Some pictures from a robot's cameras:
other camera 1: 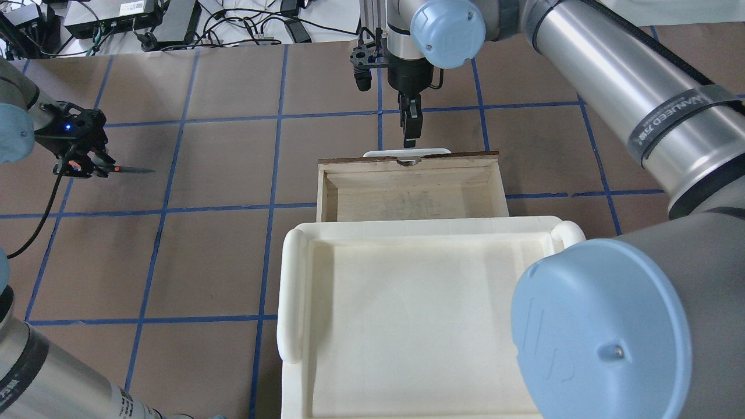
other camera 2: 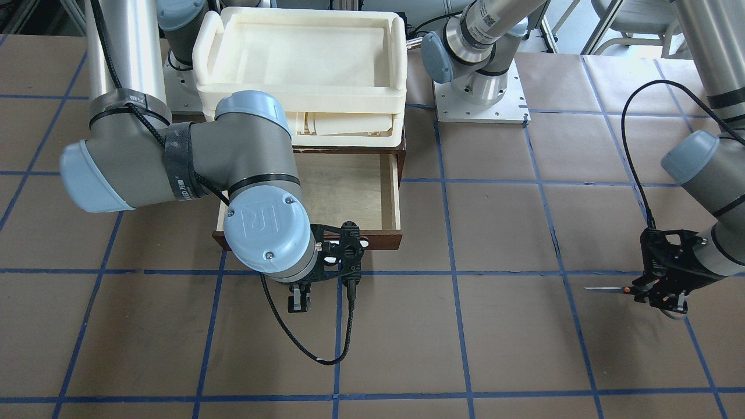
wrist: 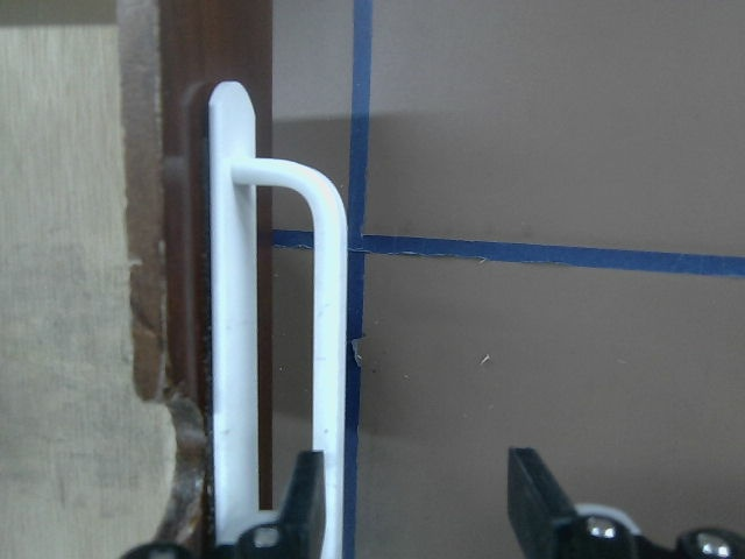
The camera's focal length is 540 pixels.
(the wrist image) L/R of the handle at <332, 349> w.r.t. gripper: Left
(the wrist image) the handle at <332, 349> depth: 14.9cm
